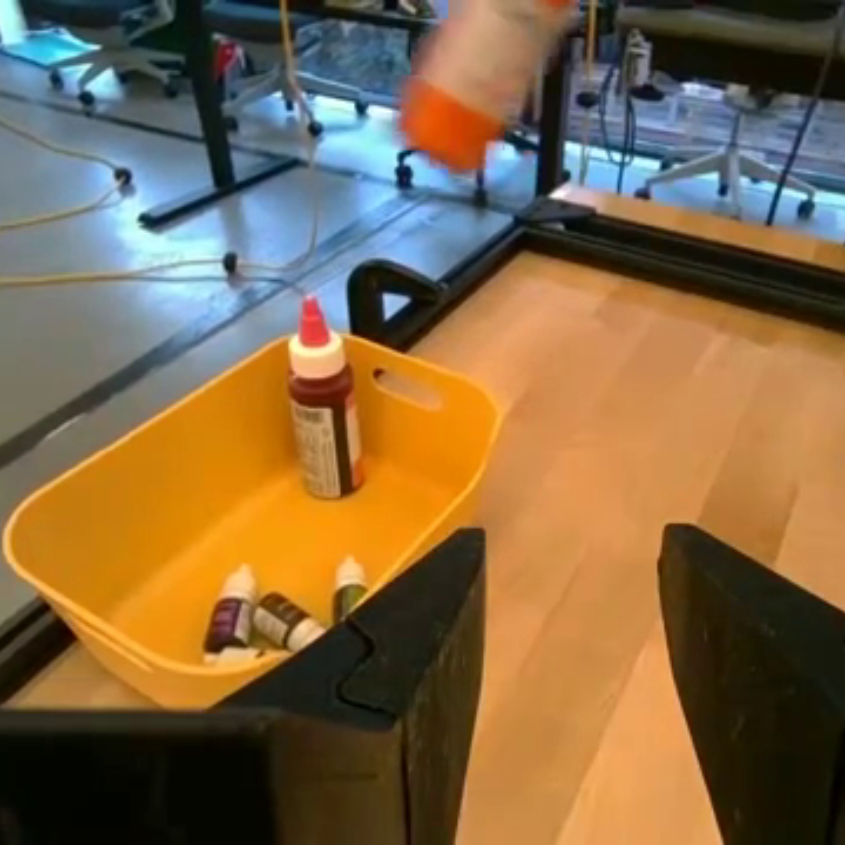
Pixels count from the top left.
To center the gripper on the red bottle at column 318, row 421, go left or right? -> left
How far in front of the tool tip does the red bottle at column 318, row 421 sit along the tool axis, ignoring sideways offset? -> roughly 11.2 inches
how far forward must the claw go to be level with the bin at column 224, row 552 -> roughly 10.2 inches
Which way must you shift to be aligned with the bin at column 224, row 552: left or right? -> left
